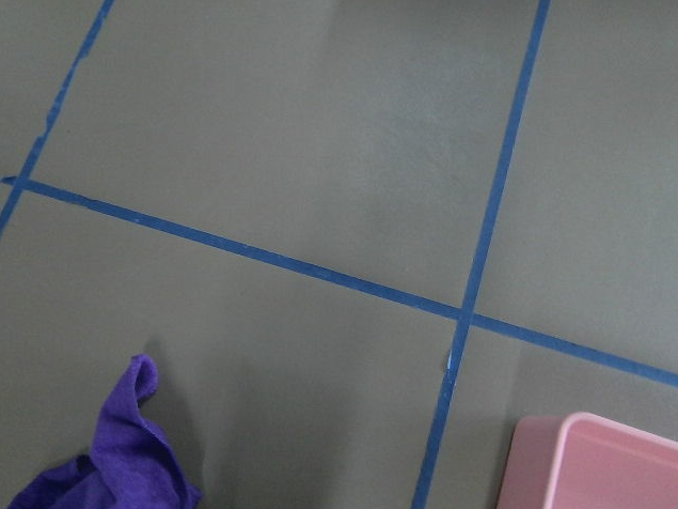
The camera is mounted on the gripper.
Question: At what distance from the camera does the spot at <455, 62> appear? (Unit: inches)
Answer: 17.8 inches.

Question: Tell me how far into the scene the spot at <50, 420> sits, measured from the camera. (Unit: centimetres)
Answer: 38.4 centimetres.

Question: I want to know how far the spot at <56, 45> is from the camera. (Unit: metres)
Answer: 0.460 metres.

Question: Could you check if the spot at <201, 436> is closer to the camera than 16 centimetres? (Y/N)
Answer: N.

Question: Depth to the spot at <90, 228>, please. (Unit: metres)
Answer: 0.417 metres.

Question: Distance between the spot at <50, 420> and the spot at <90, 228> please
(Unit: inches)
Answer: 6.1 inches.

